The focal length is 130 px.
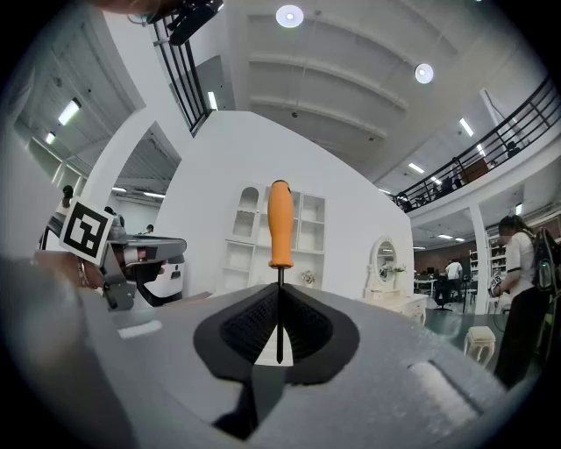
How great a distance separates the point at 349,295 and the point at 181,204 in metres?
2.36

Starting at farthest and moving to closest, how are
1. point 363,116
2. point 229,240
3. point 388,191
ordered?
1. point 388,191
2. point 363,116
3. point 229,240

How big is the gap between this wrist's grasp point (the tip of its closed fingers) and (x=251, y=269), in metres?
1.12

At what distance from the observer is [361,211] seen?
1692 mm

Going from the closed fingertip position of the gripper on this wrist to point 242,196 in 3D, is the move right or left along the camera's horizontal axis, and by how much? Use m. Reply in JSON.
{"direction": "left", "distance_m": 0.382}

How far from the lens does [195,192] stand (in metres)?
1.51

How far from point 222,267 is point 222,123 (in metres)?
2.31

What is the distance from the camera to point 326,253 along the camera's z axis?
146.8 cm

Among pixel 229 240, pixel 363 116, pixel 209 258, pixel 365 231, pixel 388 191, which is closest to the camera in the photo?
pixel 229 240

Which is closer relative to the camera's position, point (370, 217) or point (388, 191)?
point (370, 217)

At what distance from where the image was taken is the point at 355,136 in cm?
393.3

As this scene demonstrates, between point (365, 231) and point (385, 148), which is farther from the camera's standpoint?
point (385, 148)

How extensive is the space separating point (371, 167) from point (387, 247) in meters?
4.58

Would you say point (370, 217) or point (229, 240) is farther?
point (370, 217)

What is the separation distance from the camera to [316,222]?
1.32m

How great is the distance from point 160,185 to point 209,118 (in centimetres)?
191.1

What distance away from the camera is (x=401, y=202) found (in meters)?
3.91

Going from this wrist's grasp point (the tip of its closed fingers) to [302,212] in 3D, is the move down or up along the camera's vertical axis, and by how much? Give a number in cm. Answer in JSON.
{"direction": "up", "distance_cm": 16.2}

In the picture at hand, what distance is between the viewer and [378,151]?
414.8cm

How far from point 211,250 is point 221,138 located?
65.78 inches

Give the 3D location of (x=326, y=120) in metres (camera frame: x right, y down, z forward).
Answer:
(1.567, -3.448, 3.748)

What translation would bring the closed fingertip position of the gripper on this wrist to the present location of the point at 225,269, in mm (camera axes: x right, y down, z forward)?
(-520, 409, 1075)

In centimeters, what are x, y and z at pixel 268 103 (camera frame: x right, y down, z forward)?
(-38.7, -388.2, 347.6)

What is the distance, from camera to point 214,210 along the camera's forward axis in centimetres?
147.3

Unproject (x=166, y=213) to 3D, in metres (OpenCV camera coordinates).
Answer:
(-1.475, -0.105, 1.399)

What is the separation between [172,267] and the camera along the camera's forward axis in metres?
0.91

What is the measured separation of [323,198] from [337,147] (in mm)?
4288
